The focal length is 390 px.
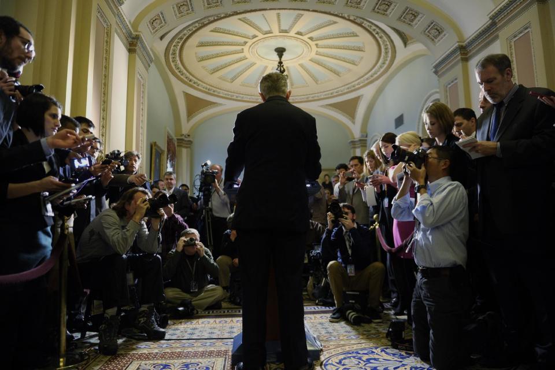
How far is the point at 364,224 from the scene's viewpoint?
460 centimetres

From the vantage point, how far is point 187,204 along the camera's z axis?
17.5 ft

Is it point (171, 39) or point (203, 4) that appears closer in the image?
point (203, 4)

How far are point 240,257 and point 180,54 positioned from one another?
29.1ft

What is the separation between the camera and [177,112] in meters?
11.7

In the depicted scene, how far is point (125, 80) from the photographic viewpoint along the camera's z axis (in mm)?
5773

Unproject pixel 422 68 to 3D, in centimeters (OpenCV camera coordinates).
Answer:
(333, -267, 903)

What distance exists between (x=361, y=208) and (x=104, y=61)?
3.58 metres

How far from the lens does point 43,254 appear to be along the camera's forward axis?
202 cm

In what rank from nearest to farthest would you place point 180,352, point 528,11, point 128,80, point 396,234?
point 180,352 < point 396,234 < point 528,11 < point 128,80

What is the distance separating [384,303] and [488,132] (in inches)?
91.2

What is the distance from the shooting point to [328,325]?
3.15m

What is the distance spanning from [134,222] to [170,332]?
0.94 m

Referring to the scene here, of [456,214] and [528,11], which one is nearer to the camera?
[456,214]

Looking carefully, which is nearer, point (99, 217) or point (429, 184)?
point (429, 184)

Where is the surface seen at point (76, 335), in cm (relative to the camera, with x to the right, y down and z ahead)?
(-147, 110, 288)

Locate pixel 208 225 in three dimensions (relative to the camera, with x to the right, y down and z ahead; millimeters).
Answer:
(-858, 506, 4895)

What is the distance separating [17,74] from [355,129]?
38.3 ft

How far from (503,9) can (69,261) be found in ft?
19.5

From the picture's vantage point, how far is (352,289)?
354 cm

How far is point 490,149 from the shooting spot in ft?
6.48

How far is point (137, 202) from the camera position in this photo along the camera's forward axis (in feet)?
8.91

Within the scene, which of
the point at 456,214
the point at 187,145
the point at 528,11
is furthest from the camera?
the point at 187,145
